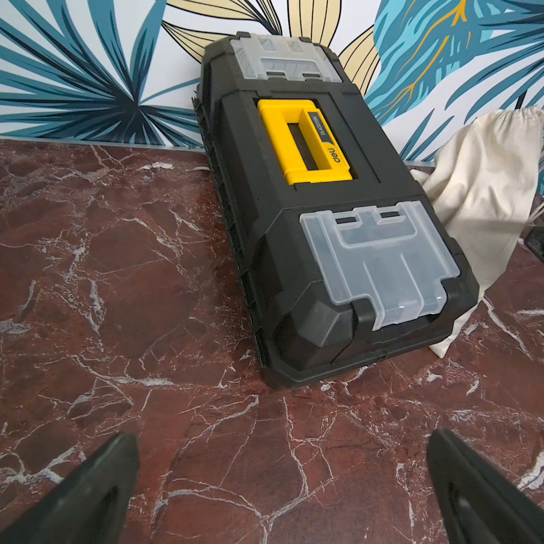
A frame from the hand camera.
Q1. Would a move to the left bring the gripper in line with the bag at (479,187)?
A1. No

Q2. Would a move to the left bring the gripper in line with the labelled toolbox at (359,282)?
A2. No

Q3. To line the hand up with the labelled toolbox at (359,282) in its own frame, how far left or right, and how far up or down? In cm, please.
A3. 6.1 cm to the right, 2.8 cm down

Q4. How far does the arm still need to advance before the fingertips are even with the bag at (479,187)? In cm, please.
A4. ~23.7 cm

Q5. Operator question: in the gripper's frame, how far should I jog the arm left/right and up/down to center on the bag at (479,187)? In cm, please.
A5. 19.4 cm to the right, 2.2 cm up

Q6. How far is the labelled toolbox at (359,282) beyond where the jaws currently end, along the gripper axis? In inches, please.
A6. ~5.9 in

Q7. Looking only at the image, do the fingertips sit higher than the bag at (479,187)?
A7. No

